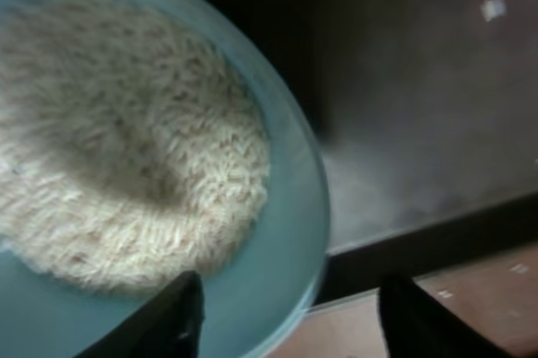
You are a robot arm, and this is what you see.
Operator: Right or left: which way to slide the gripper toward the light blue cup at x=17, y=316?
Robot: left
